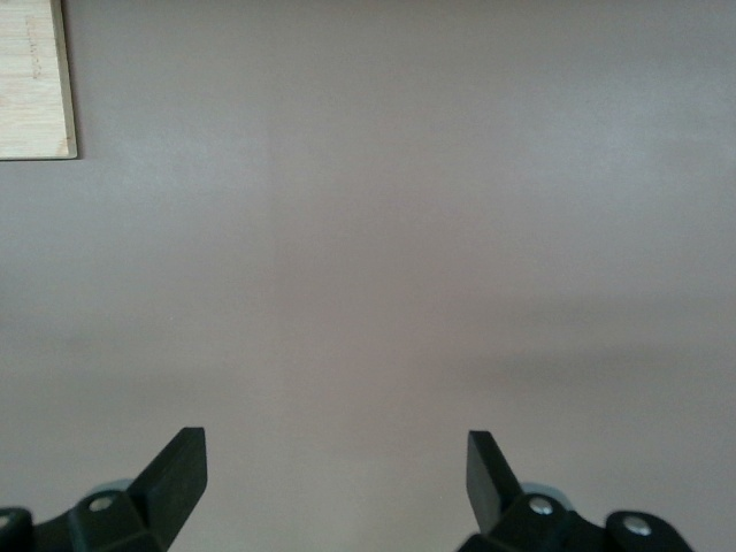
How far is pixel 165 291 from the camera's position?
0.56 meters

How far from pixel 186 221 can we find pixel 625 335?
0.57 m

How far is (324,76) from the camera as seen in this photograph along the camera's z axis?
522mm

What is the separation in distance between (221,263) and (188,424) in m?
0.22

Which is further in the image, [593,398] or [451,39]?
[593,398]

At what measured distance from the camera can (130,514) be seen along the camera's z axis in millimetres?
106

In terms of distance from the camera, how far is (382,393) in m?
0.58

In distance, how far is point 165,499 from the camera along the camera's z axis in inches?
4.73

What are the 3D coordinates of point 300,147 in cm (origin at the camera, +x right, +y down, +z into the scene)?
(-8.4, -15.6, 53.5)

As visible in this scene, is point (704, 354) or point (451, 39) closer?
point (451, 39)

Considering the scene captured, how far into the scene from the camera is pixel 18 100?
516 millimetres

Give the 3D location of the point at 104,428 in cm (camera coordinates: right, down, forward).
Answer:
(-35.7, 20.1, 58.9)

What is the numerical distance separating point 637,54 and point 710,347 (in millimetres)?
377

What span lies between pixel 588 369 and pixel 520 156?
0.29 m

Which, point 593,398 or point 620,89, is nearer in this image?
point 620,89

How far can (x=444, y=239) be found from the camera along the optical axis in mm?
550

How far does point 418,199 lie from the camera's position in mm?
543

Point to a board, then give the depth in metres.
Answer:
(35, 82), 0.512 metres
